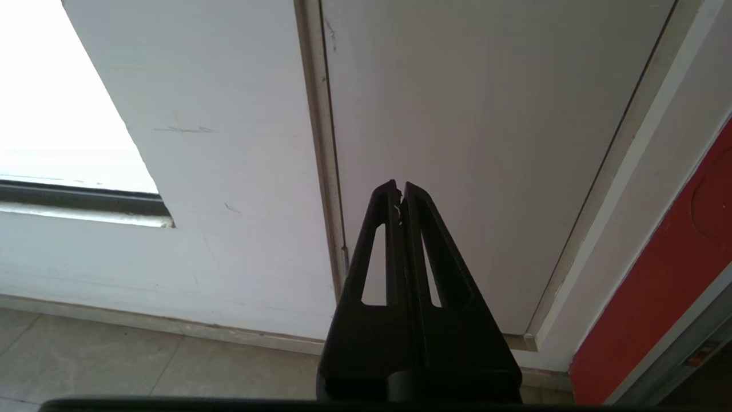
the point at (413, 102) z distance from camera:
66.6 centimetres
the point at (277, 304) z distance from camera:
109.1 centimetres
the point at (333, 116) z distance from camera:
71.2 centimetres
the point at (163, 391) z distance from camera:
112.1 centimetres
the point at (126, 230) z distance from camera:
97.7 centimetres
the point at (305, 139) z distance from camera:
71.7 centimetres
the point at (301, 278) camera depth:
99.4 centimetres
